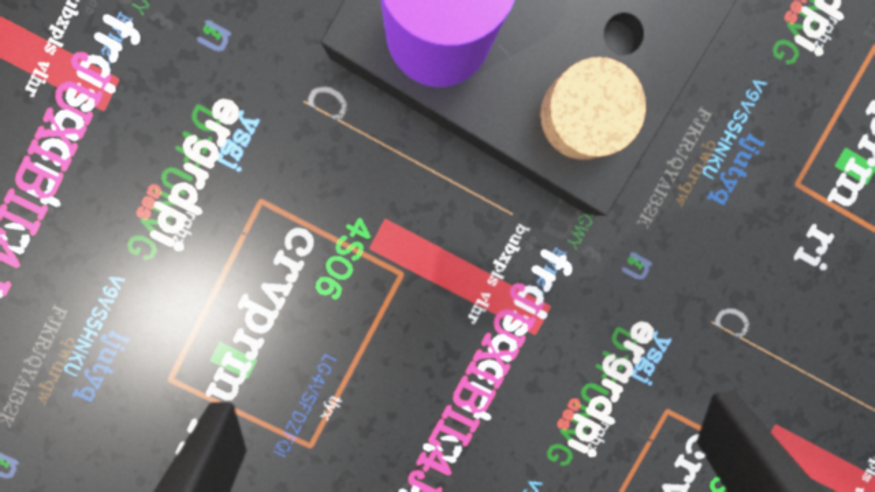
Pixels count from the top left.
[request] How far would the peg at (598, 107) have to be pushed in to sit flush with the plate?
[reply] 0.6 in.
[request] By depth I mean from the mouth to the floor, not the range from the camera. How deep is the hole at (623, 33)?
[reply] 0.4 in.
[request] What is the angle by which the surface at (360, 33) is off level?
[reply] 0 deg.
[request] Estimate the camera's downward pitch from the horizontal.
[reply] 84 deg.
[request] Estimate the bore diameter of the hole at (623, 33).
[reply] 0.6 in.
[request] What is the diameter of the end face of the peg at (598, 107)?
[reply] 1.4 in.
